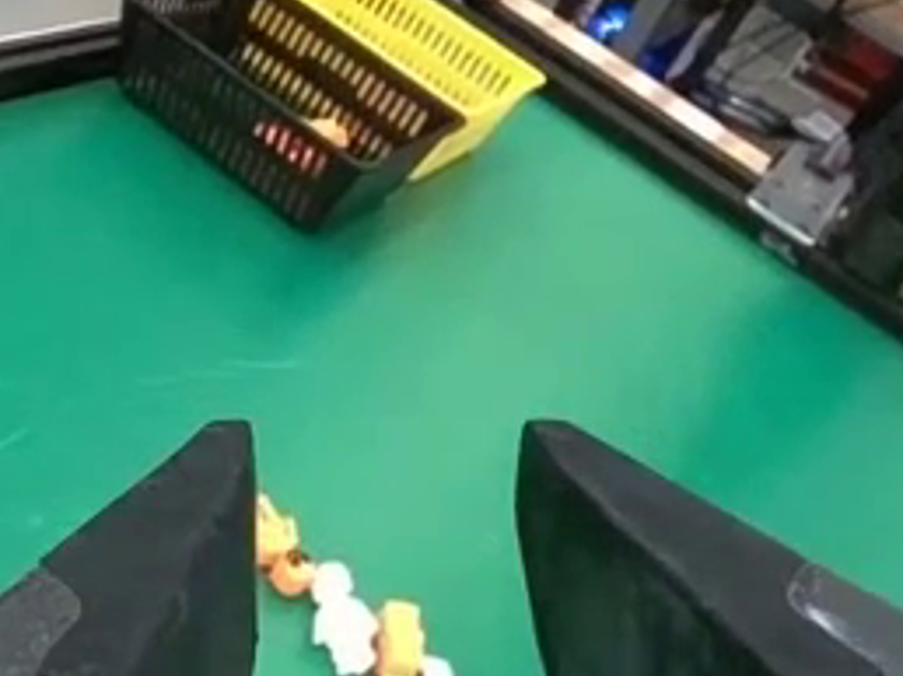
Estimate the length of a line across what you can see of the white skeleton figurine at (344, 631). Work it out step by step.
Actual size: about 3.4 cm
Endpoints: (344, 569), (344, 674)
Size in the image = 674 - 569 = 105 px
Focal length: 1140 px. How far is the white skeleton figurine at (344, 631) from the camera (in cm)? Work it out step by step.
Distance from the camera = focal length * actual size / size in the image = 1140 * 3.4 / 105 = 36.9 cm
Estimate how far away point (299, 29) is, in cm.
59.2
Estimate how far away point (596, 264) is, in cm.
62.5
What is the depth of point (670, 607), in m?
0.073
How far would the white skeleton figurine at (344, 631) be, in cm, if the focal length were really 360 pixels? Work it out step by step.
Distance from the camera = focal length * actual size / size in the image = 360 * 3.4 / 105 = 11.7 cm
